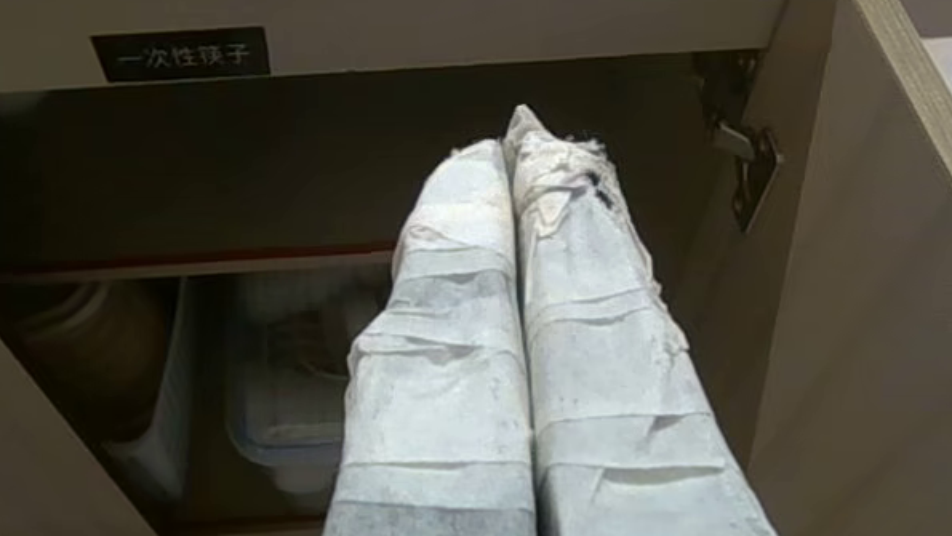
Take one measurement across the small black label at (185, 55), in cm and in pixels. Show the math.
Actual span: about 6.8 cm
Edge pixels: (99, 61), (268, 51)
Span in pixels = sqrt((268 - 99)^2 + (61 - 51)^2) = 169 px
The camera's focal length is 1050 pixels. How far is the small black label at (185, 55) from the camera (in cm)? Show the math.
Depth = focal length * actual span / span in pixels = 1050 * 6.8 / 169 = 42.2 cm
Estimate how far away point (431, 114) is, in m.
0.832
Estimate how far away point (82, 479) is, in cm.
78.0
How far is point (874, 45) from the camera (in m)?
0.355
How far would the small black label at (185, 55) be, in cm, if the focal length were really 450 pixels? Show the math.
Depth = focal length * actual span / span in pixels = 450 * 6.8 / 169 = 18.1 cm
